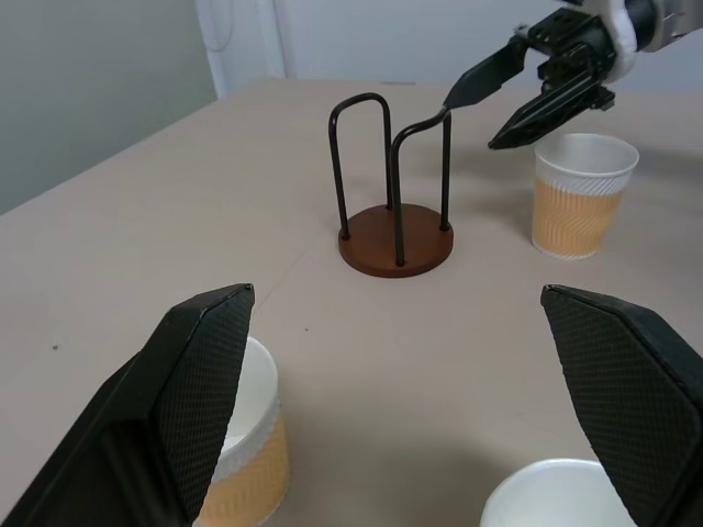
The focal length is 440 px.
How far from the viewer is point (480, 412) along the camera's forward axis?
0.856 ft

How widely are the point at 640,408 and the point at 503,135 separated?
274 mm

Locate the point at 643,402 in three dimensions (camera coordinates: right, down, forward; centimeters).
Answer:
(4.6, 2.2, 6.8)

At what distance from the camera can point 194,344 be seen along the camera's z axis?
2.75 inches

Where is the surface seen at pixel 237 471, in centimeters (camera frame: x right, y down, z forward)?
(-4.8, 8.8, 18.4)

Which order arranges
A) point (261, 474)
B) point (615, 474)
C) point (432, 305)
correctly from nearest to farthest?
1. point (615, 474)
2. point (261, 474)
3. point (432, 305)

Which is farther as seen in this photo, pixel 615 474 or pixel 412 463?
pixel 412 463

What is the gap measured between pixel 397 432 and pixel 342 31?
82.9cm

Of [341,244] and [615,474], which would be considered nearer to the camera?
[615,474]

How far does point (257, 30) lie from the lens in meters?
0.926

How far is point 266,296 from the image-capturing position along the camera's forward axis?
36.3 centimetres

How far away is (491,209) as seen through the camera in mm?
418

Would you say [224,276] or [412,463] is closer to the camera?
[412,463]

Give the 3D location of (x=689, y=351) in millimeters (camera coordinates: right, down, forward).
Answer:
(53, 14, 67)

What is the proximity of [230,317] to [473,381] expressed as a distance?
0.227m

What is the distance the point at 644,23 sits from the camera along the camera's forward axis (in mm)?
299

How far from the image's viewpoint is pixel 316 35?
0.886m

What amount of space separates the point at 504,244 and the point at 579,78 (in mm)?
140

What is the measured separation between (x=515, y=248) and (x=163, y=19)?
87.2cm

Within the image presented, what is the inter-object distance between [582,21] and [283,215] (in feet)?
1.001

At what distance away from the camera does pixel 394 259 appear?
1.203 feet

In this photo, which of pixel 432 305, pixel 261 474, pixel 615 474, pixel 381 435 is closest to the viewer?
pixel 615 474

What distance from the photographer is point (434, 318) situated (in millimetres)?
324
